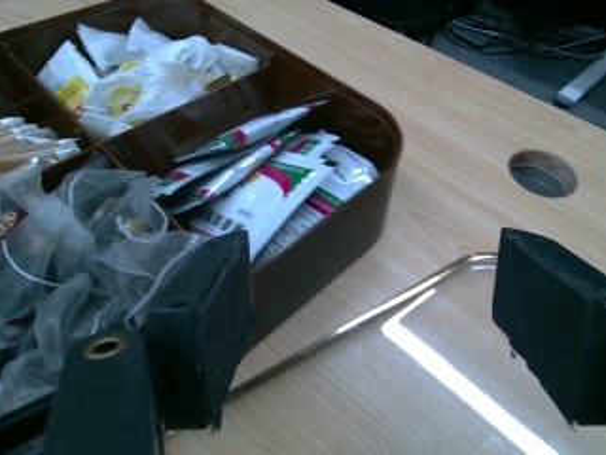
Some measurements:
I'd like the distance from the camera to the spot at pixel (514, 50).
159.8cm

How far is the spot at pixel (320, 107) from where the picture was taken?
26.7cm

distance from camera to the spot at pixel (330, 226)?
18.8cm

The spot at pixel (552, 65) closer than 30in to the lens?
no

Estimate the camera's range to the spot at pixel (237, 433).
18.8cm

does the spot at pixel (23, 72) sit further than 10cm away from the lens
yes

